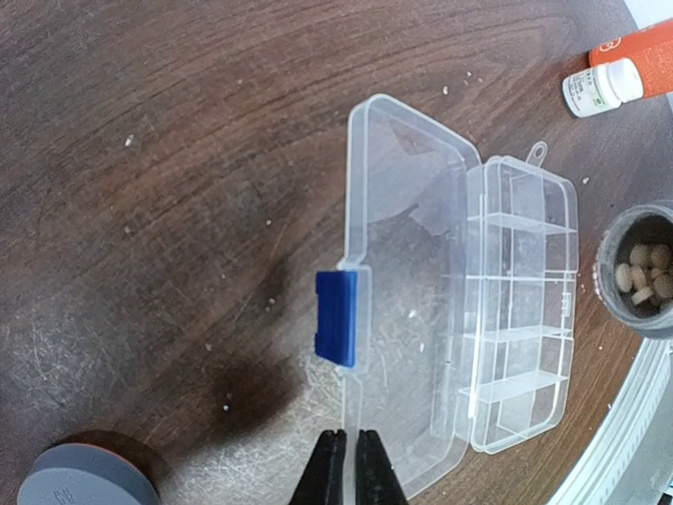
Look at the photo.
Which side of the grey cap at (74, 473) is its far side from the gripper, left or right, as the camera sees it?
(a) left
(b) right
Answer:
a
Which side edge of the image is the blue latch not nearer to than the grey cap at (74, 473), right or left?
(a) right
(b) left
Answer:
b
